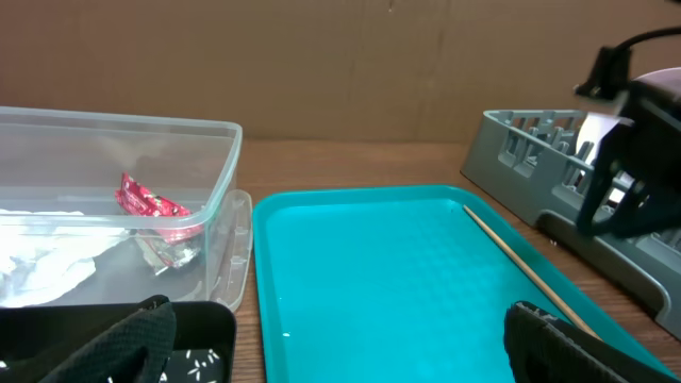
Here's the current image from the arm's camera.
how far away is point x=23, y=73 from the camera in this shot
49.4 cm.

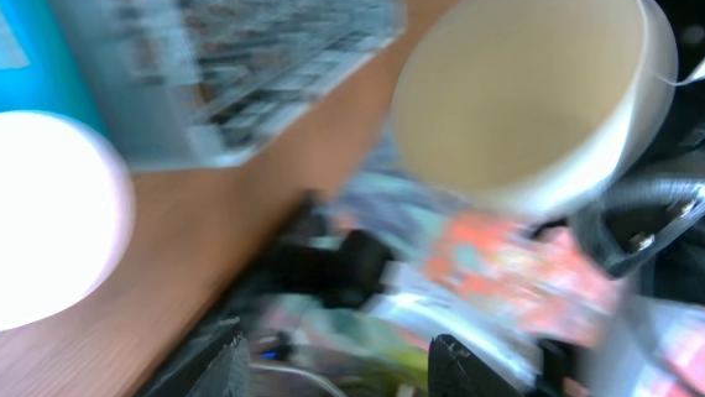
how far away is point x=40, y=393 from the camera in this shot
27.5 cm.

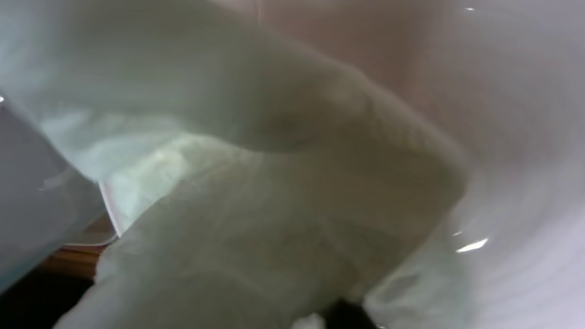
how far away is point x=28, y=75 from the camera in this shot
10.1 cm.

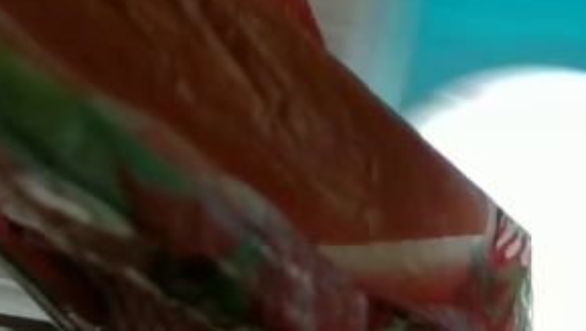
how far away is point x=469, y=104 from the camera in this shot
27.2 cm.

